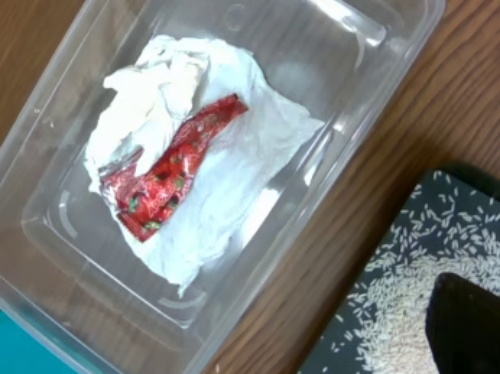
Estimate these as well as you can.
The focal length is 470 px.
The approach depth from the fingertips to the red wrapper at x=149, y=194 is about 24.5 cm.
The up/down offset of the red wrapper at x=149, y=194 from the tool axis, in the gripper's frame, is 13.4 cm down.
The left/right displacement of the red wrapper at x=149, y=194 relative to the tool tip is 4.3 cm left.
